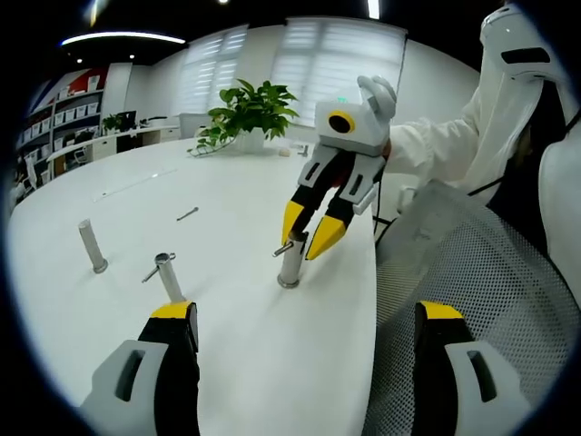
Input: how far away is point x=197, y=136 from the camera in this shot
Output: 1.30 m
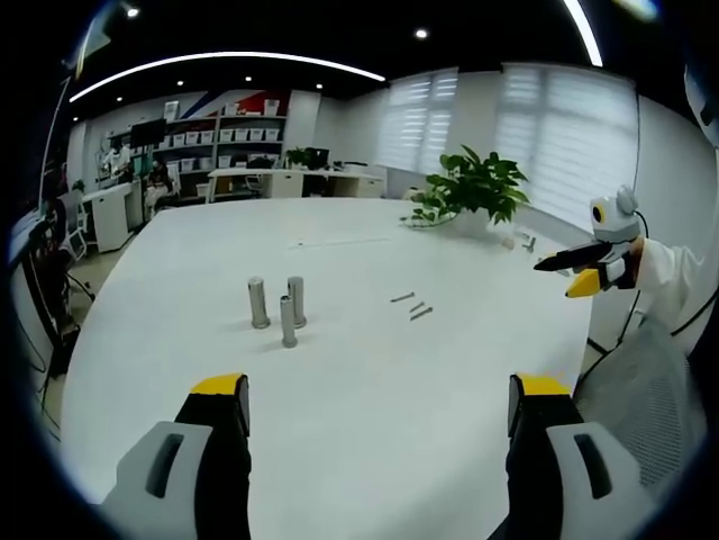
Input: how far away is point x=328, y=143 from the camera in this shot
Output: 4.79 m
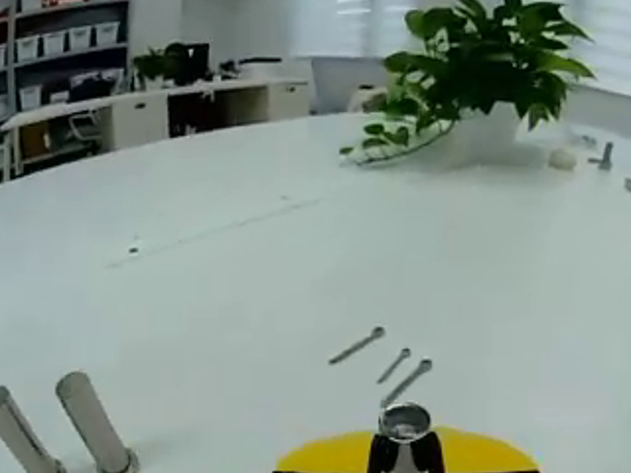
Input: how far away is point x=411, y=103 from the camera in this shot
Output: 0.73 m
